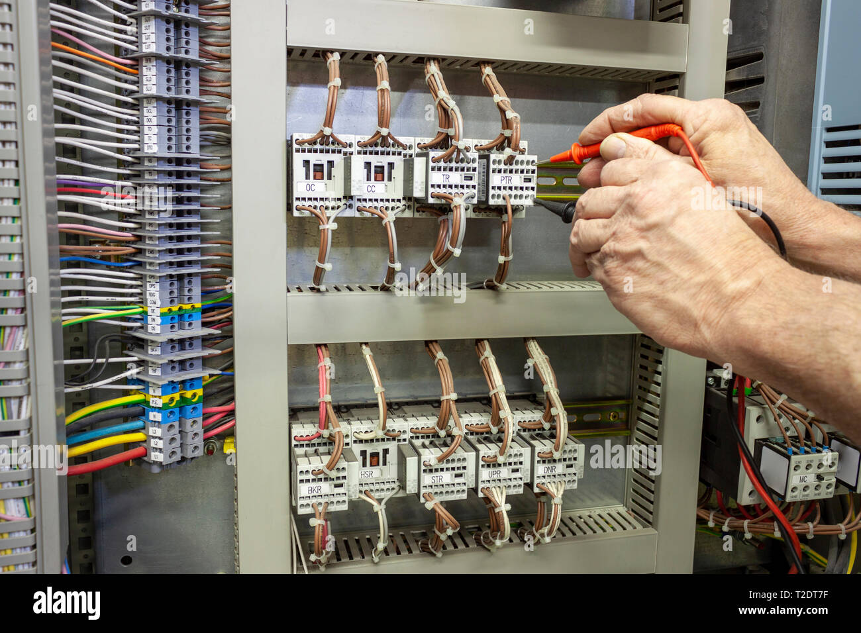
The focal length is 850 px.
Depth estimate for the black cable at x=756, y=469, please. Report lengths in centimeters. Roughly 66 cm.
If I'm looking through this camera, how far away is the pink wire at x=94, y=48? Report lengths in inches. It's roughly 24 in from the lens.
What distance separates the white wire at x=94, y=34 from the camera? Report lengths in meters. Around 0.60 m.
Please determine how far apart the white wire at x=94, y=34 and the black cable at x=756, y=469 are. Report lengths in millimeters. I get 588 mm.
